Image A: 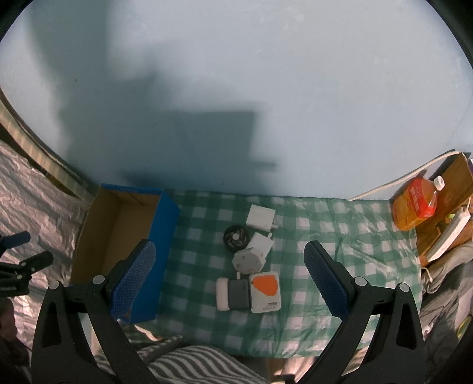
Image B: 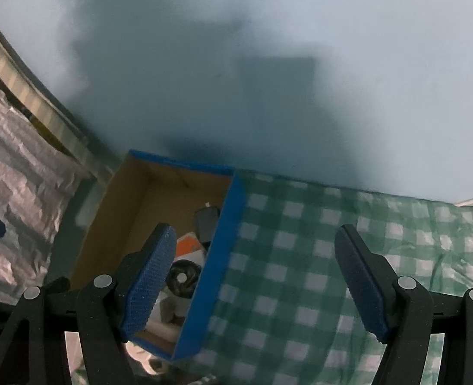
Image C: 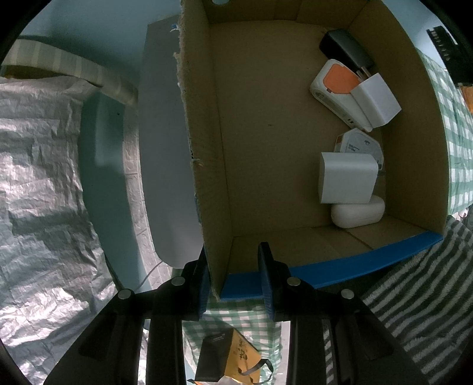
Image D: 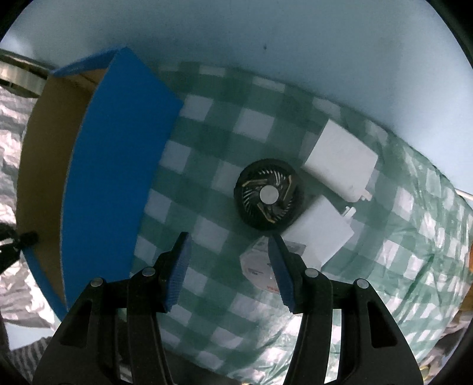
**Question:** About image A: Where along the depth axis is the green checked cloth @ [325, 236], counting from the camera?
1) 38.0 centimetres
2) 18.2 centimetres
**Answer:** 1

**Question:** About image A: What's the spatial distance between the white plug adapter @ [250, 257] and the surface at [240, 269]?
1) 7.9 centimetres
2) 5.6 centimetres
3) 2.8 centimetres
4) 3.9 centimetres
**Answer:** 4

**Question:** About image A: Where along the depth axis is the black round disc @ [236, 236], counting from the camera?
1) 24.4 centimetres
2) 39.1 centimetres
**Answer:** 2

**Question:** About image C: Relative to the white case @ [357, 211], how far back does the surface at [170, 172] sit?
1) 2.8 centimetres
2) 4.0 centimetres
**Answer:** 2

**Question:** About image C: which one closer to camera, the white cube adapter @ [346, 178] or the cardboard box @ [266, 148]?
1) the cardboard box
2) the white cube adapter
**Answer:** 2

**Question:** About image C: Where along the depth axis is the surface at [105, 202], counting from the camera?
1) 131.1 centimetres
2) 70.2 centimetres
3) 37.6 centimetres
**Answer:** 3

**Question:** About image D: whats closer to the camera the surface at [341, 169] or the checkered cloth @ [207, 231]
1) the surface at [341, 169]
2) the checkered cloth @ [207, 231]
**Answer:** 1

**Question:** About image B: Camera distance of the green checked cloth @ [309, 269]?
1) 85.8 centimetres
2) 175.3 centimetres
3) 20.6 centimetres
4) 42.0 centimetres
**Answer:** 4

